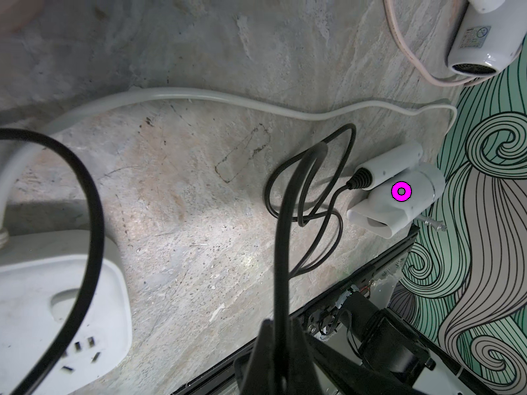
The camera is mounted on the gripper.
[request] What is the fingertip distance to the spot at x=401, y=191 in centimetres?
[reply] 27.4 cm
